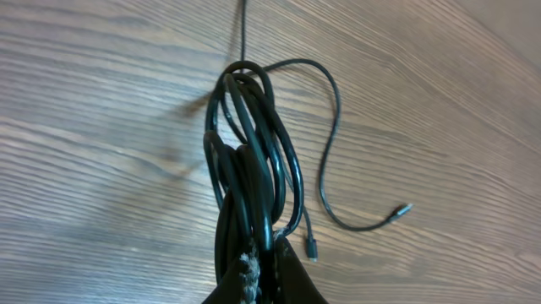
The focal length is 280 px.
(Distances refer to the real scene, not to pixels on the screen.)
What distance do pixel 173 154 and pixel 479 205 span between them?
19.61 inches

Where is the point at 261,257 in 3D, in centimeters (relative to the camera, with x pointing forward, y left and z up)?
(8.2, 0.3, -3.1)

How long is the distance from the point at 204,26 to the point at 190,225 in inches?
7.78

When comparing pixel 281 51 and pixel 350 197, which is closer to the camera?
pixel 281 51

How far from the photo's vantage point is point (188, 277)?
26.1cm

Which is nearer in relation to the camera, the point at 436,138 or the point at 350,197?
the point at 350,197

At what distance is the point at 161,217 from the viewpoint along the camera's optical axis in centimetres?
25.3

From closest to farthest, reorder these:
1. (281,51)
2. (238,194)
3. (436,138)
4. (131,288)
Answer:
(238,194), (131,288), (281,51), (436,138)

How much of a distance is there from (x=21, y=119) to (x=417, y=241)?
0.471 meters

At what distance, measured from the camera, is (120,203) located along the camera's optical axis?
24.0 centimetres

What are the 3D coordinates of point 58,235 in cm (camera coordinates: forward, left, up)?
(22.0, 17.2, -6.7)

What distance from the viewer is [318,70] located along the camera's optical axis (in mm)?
332

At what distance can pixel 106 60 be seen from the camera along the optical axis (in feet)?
0.782

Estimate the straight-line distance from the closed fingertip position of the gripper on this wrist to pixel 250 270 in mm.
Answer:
28

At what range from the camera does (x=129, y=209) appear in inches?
9.54

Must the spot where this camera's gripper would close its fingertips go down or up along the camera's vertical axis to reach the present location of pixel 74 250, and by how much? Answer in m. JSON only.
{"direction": "down", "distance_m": 0.047}

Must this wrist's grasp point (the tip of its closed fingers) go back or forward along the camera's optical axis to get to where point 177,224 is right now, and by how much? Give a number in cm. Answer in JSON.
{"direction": "forward", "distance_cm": 16.4}

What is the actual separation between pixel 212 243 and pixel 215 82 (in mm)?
162

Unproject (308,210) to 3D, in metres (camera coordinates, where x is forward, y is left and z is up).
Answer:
(0.319, -0.043, -0.068)

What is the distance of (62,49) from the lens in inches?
8.87

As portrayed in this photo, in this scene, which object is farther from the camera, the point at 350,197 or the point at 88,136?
the point at 350,197

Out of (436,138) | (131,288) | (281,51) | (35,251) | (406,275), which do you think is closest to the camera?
(35,251)

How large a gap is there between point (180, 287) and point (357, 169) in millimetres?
243

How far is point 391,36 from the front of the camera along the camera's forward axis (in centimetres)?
38.7

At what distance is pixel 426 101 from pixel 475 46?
0.171 meters

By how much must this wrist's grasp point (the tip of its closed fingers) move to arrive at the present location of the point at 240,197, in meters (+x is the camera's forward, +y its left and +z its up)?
(0.002, 0.010, 0.018)

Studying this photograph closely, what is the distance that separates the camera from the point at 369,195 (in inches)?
14.16
